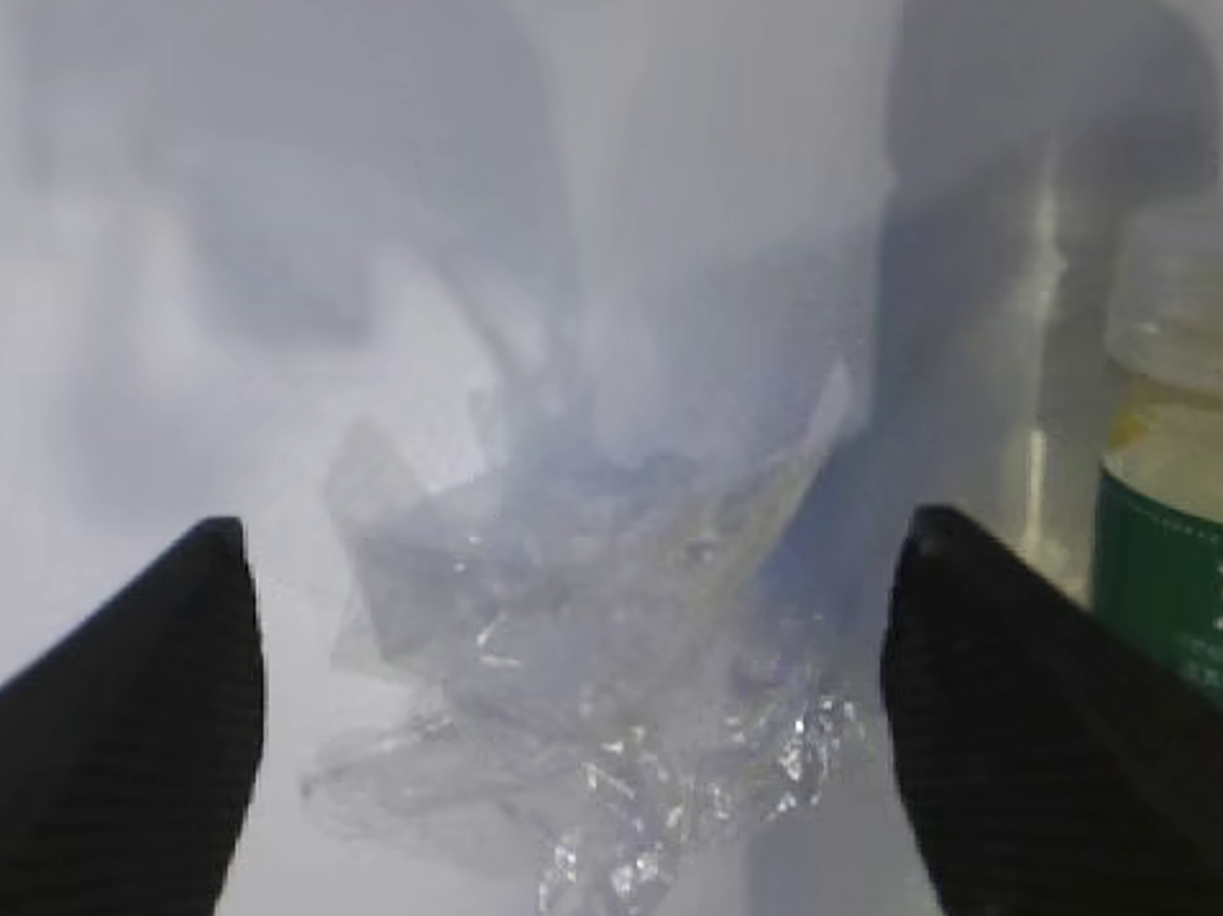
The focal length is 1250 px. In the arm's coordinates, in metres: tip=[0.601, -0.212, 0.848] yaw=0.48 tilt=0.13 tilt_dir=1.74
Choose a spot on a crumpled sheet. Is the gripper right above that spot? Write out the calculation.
Crumpled sheet: at (576, 730)
Going straight down, the gripper lands at: (545, 350)
Error right in the picture ≈ 0.004 m
Error up in the picture ≈ -0.058 m
Picture right, in the arm's axes = (cos(yaw), sin(yaw)) = (cos(0.48), sin(0.48)) = (0.887, 0.462)
Picture up, in the arm's axes = (-sin(yaw), cos(yaw)) = (-0.462, 0.887)
Move = error right × picture right + error up × picture up = 0.004 × (0.887, 0.462) + (-0.058) × (-0.462, 0.887) = (0.030, -0.050) m
Goal = tip + move = (0.601, -0.212) + (0.030, -0.050) = (0.631, -0.262) m
Length of the move = √(0.030² + (-0.050)²) = 0.058 m
Lined up (within 0.02 m)? 0.058 ≥ 0.02, so no
